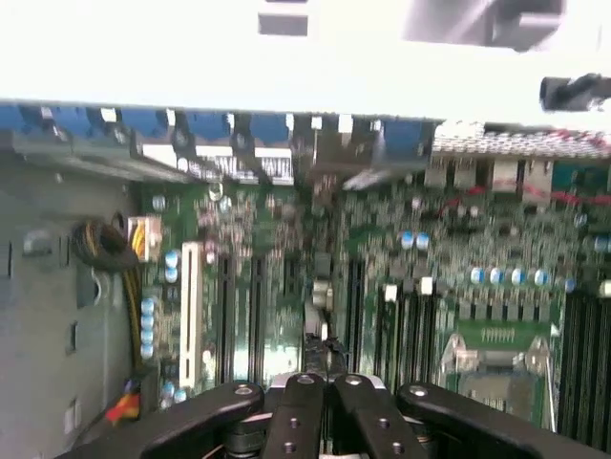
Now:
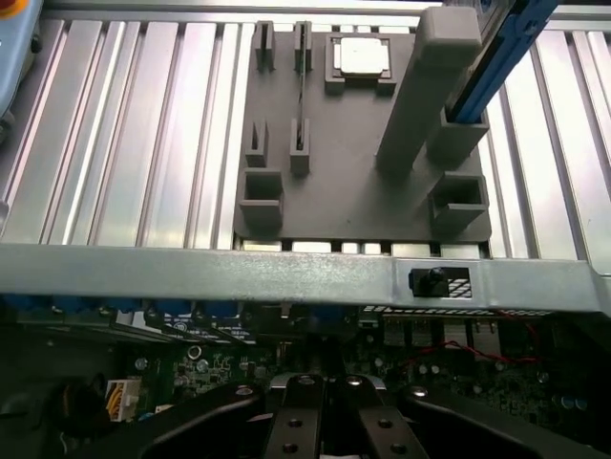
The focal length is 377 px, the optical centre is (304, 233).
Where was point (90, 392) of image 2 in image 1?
[112, 230]
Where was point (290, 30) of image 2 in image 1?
out of view
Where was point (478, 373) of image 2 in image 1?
[515, 216]
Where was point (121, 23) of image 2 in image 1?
out of view
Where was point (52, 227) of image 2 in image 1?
hidden
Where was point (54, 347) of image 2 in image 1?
[65, 184]
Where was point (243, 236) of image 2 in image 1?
hidden
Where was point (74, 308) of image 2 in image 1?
[84, 130]
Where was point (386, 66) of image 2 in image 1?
out of view
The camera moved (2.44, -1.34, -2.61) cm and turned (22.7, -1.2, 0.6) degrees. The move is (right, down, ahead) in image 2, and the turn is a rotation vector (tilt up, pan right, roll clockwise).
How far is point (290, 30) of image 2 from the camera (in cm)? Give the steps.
Same point in image 1: out of view, so can't triangulate
Depth by eye ≈ 38.2 cm
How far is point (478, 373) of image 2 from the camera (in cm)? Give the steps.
Same point in image 1: (515, 216)
Lens distortion: small
Corrected for the turn = (515, 216) rotated by (-22.7, 1.2, -0.6) degrees = (540, 369)
Parallax in x = 540 - 478 = 62 px
Pixels from centre = 540 - 304 = 236 px
Depth = (focal length * move right - pixels from centre * move ahead) / parallax = (377 * 2.44 - 236 * (-2.61)) / 62 = (919.88 - (-615.96)) / 62 = 1535.84 / 62 = 24.8 cm
